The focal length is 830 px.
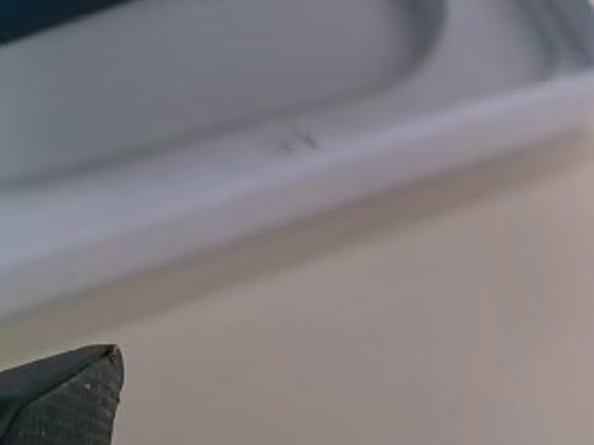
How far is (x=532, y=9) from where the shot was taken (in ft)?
0.69

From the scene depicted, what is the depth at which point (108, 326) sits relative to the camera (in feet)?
0.53

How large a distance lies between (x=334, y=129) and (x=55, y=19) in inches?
2.90

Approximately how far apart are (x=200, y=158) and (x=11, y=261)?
0.04 m

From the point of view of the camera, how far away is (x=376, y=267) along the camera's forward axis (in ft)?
0.56

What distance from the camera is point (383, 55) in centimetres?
20.0

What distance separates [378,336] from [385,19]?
0.270ft

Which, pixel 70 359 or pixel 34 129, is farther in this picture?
pixel 34 129

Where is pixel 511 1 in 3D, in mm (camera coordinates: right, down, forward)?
(54, -55, 211)

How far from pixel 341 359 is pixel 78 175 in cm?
6.7

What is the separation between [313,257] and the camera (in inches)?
6.80

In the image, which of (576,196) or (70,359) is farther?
(576,196)

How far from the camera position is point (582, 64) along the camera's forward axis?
200mm

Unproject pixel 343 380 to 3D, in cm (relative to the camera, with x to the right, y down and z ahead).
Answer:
(0.9, 3.1, 15.9)

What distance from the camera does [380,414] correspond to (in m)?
0.15

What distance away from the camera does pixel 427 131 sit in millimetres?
188

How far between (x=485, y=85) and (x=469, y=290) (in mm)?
54

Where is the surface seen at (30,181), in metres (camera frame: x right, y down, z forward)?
(-0.055, -0.008, 0.175)

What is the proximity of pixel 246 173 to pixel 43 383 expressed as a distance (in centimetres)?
10.4

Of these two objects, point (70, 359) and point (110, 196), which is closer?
point (70, 359)

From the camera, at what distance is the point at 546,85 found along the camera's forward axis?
195 millimetres
